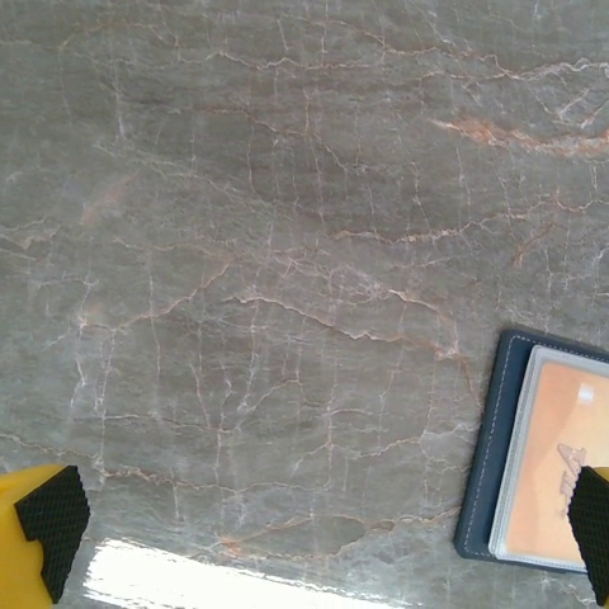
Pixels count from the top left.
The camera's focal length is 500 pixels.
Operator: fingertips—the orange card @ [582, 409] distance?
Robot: Close to 7.1 in.
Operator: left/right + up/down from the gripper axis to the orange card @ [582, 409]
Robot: It's 4.6 in to the right and 2.8 in down in the gripper's frame.
